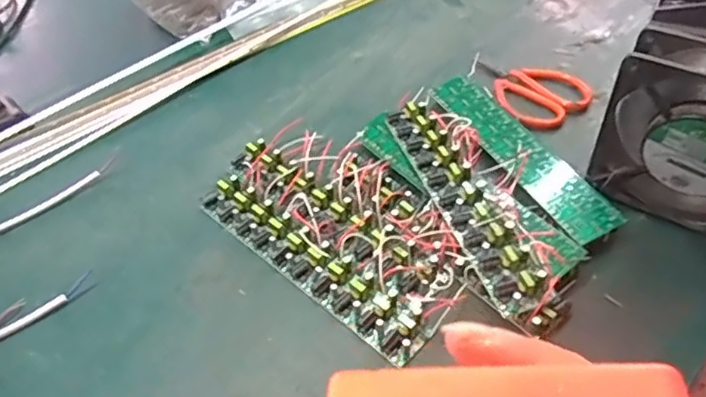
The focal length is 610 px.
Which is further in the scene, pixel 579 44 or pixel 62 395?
pixel 579 44

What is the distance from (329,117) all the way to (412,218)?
0.16 meters

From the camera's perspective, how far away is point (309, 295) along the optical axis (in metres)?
0.41

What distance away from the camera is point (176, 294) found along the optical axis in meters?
0.41

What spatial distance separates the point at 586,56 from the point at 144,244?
433mm

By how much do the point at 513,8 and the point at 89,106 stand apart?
443 mm

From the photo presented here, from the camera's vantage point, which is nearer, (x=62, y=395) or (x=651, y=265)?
(x=62, y=395)

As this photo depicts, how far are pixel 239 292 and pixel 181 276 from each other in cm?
4.5

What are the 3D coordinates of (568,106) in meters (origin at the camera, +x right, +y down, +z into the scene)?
(0.184, -0.079, 0.518)

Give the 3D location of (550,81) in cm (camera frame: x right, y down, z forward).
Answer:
(17.9, -10.7, 54.9)

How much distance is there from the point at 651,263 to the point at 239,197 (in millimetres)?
297

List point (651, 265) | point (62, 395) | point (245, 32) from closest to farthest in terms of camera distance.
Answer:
point (62, 395), point (651, 265), point (245, 32)

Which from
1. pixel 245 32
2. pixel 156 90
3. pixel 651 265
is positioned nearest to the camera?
pixel 651 265

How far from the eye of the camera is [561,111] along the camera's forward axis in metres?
0.52

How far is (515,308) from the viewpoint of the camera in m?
0.37

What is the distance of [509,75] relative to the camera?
1.824ft

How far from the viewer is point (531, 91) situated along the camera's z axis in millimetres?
540

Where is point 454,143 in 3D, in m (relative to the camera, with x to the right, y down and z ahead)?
(0.077, -0.042, 0.459)

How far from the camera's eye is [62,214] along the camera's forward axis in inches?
18.48

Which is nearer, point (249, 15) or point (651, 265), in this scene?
point (651, 265)

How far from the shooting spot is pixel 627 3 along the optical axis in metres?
0.65

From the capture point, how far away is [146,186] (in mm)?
482

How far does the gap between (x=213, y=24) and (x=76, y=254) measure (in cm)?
30.5
